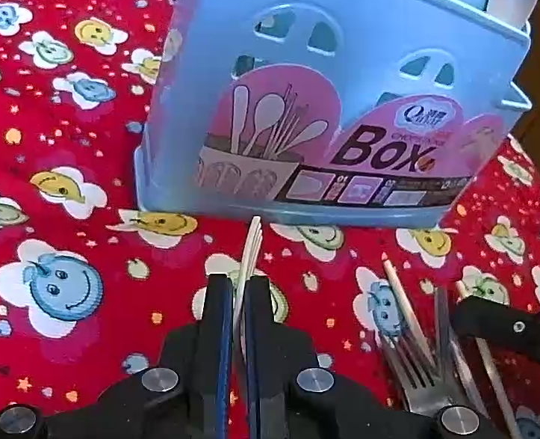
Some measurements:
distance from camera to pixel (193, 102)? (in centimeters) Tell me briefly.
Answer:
Pixel (193, 102) appears at a camera distance of 16.8 centimeters.
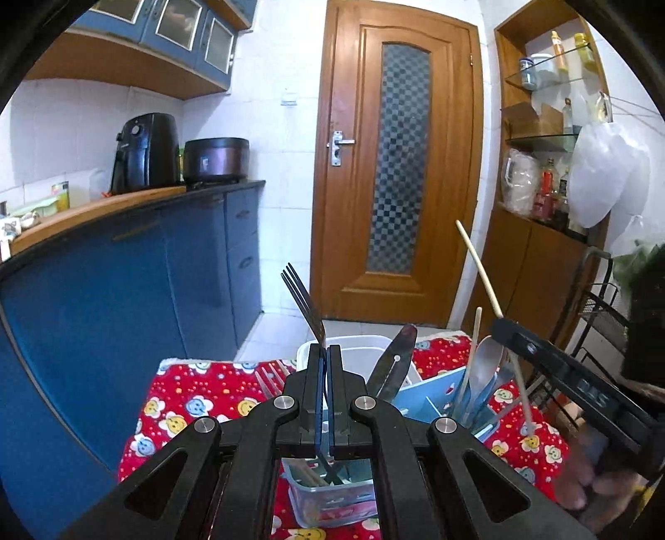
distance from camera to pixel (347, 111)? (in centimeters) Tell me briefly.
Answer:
Pixel (347, 111) appears at a camera distance of 103.7 centimeters.
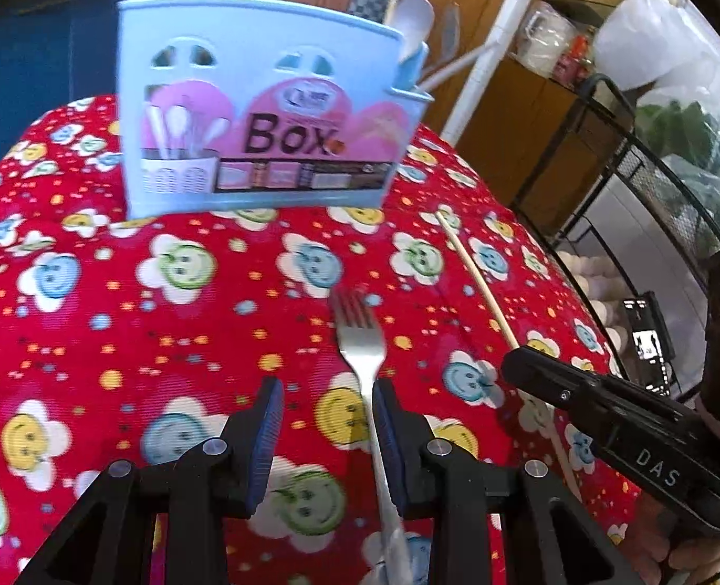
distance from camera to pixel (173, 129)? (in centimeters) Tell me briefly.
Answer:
Pixel (173, 129) appears at a camera distance of 12.9 centimeters.
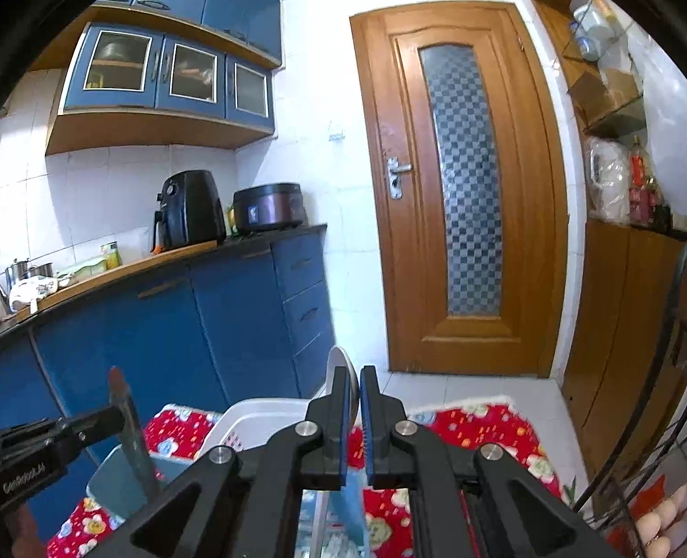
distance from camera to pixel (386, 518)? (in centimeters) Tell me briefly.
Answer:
Pixel (386, 518) appears at a camera distance of 19.2 centimeters.
